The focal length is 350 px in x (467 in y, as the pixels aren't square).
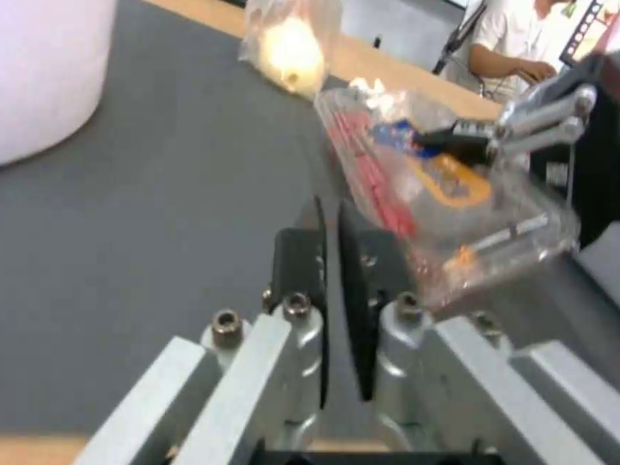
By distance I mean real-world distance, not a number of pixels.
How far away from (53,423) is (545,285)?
350 mm

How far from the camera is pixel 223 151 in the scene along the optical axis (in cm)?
25.4

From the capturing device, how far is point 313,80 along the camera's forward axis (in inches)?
14.35

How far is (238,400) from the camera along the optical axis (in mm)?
68

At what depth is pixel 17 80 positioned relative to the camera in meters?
0.14

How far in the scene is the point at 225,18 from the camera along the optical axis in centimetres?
45.9

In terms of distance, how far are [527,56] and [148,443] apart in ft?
7.80

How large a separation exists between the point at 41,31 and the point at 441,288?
0.21 metres

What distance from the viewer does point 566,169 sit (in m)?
0.20

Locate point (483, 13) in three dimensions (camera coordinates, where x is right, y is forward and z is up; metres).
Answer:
(0.987, 1.985, 0.936)

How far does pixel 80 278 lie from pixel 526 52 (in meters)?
2.35

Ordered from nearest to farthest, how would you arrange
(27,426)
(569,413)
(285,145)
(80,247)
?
(569,413) < (27,426) < (80,247) < (285,145)

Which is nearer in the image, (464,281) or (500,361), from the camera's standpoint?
(500,361)

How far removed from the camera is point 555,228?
18.9 cm

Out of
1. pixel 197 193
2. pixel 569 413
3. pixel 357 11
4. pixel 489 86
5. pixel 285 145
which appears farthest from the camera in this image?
pixel 357 11

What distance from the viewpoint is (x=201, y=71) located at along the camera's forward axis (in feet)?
1.07

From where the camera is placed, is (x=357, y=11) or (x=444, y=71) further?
(x=357, y=11)

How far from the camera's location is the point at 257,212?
0.735 ft

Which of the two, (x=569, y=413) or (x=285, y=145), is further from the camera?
(x=285, y=145)

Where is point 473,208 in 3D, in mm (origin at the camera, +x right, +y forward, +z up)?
(97, 209, 11)

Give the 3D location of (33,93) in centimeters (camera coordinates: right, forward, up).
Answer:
(-12.5, 15.2, 4.7)

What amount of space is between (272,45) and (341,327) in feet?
0.82

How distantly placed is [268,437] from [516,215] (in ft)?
0.60
